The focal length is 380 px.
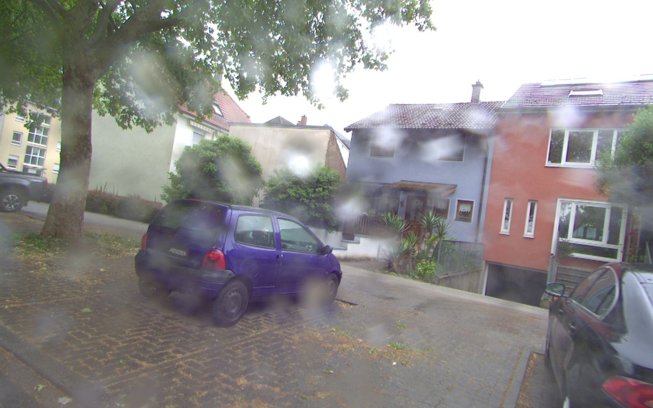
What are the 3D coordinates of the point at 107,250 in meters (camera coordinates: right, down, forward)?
(-4.56, 0.93, 8.15)

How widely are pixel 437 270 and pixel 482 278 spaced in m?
4.95

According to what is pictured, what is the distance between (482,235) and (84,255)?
1400 centimetres

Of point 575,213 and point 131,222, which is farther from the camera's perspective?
point 131,222

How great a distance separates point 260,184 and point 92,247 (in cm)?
1125

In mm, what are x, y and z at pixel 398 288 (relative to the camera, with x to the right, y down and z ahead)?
(1676, 1888, 8812)

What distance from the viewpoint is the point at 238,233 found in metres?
4.74

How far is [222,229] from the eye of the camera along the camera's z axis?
4.60 meters

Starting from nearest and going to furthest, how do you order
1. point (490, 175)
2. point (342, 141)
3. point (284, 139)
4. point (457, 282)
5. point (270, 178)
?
point (457, 282), point (490, 175), point (270, 178), point (284, 139), point (342, 141)

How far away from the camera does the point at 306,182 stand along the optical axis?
18.5 meters

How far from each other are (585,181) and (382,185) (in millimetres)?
8324

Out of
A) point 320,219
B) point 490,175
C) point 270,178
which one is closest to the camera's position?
point 490,175

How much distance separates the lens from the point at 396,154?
18.4 meters

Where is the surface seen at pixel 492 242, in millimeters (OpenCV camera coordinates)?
(6884, 1535, 15681)

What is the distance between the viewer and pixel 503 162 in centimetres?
1581

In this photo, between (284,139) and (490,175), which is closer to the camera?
(490,175)

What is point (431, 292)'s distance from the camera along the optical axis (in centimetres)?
887

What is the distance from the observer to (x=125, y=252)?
834cm

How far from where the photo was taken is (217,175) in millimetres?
17938

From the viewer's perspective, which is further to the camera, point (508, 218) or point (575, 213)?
point (508, 218)

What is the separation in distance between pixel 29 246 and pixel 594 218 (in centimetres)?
1672

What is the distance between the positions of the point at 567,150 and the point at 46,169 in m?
56.2

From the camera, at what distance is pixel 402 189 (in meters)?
15.8
